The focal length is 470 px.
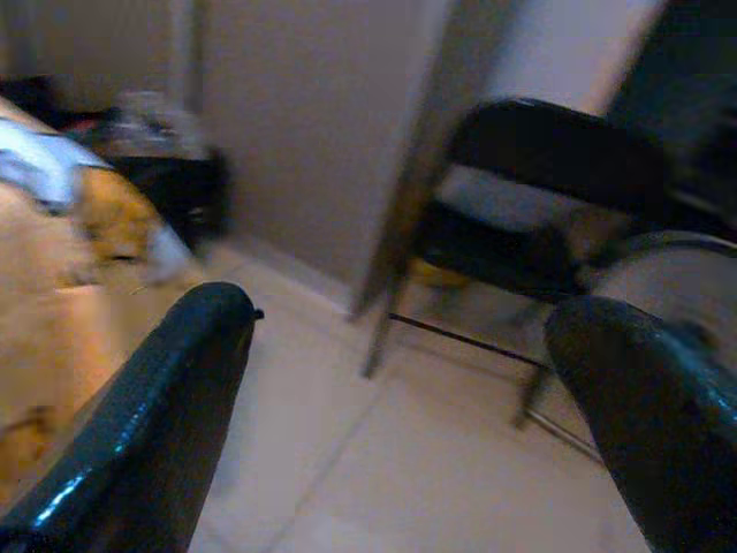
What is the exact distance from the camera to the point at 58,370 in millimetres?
511

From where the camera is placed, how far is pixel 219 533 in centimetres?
79.0

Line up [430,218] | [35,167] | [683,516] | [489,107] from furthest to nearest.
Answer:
[430,218]
[489,107]
[35,167]
[683,516]

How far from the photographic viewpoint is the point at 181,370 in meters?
0.067

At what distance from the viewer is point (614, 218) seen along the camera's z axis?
96.1 cm

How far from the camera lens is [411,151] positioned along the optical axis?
1025 millimetres

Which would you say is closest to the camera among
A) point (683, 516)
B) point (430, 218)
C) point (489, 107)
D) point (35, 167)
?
point (683, 516)

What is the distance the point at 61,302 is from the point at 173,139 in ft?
2.530

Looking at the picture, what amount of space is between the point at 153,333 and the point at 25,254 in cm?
48.5

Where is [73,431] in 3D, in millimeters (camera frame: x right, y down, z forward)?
(-36, 20, 58)

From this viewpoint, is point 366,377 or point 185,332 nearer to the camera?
point 185,332

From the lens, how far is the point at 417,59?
0.912 metres

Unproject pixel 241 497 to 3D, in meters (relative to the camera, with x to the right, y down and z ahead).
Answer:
(-0.225, 0.400, 0.836)

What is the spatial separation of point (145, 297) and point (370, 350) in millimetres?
642

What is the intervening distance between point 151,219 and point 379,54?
589mm

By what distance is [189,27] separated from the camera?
3.726ft

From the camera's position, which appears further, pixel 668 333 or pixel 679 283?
pixel 679 283

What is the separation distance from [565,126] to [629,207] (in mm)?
199

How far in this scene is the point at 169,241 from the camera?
2.222ft

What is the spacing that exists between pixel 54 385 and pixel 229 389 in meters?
0.542

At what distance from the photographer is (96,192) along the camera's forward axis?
21.00 inches

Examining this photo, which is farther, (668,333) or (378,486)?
(378,486)

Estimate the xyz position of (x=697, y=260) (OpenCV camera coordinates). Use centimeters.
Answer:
(64.4, -2.4, 90.9)
